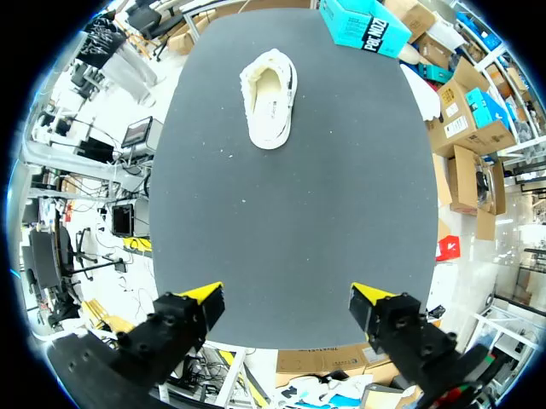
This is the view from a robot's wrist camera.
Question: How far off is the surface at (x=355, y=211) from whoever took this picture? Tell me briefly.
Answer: Along the camera's viewing axis, the surface at (x=355, y=211) is 32.5 centimetres out.

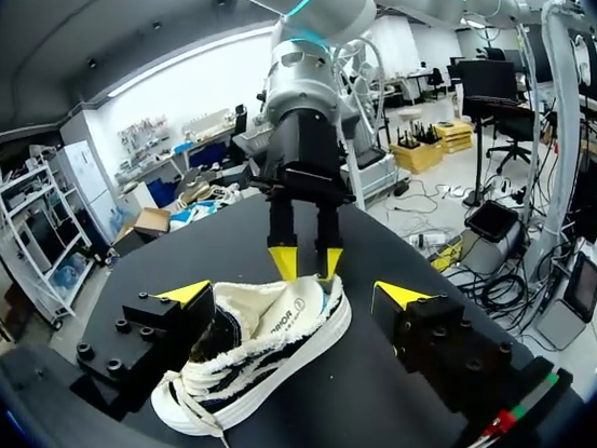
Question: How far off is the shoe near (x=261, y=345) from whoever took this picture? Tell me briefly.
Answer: Along the camera's viewing axis, the shoe near (x=261, y=345) is 14.4 centimetres out.

